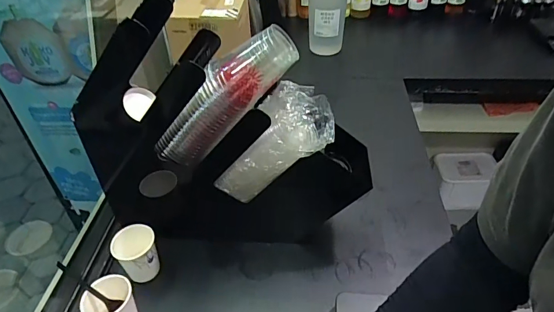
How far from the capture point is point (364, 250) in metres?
0.71

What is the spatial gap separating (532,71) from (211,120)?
105.7 cm

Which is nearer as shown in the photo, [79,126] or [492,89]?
[79,126]

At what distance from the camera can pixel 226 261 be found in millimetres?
696

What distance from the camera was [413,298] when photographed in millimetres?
393

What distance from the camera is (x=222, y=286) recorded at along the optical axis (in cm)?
66.2

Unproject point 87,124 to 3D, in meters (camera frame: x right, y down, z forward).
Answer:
(-0.281, -0.046, 0.594)

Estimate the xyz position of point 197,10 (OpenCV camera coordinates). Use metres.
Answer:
(-0.178, -0.328, 0.904)

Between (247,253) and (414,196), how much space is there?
0.35 meters

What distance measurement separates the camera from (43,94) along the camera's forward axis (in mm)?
1366

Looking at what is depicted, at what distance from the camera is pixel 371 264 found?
687 mm

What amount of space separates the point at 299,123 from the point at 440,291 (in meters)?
0.26

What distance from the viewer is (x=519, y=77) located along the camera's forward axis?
1.18 metres

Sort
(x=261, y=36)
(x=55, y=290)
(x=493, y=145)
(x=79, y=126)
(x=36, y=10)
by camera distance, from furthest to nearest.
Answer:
(x=493, y=145), (x=36, y=10), (x=55, y=290), (x=79, y=126), (x=261, y=36)

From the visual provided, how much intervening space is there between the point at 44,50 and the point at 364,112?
1.11 m

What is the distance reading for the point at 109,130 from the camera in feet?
2.10

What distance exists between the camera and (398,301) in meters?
0.41

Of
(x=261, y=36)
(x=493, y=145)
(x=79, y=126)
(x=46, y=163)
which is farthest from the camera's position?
(x=493, y=145)

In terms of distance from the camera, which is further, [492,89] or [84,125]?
[492,89]

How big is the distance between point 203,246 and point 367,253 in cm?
29.0

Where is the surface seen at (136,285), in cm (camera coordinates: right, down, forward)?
(-23.6, 21.6, 67.3)

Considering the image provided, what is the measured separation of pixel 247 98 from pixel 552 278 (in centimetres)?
40.0

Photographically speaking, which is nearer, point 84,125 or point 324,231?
point 84,125
